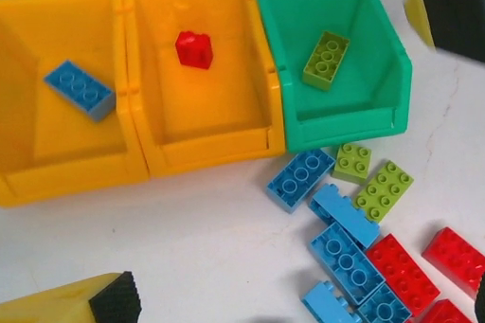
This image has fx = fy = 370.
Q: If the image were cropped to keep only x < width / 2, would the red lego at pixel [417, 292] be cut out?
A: yes
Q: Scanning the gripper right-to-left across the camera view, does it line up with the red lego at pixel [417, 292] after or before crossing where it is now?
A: before
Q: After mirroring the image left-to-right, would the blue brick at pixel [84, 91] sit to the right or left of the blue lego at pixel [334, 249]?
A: right
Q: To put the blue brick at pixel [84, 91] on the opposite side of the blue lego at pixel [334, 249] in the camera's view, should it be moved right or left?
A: right
